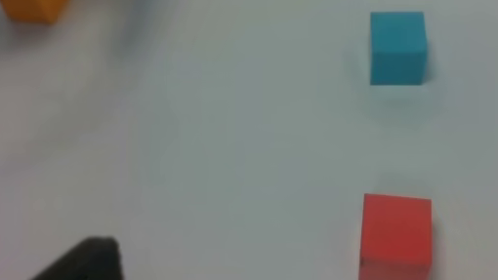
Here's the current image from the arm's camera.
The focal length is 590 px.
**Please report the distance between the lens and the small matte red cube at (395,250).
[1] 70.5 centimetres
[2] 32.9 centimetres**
[2]

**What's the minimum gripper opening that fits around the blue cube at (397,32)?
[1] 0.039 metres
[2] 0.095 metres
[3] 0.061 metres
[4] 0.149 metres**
[1]

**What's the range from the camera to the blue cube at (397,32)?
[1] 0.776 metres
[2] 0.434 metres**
[2]

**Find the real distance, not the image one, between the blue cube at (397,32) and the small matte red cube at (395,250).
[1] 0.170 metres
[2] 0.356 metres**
[1]

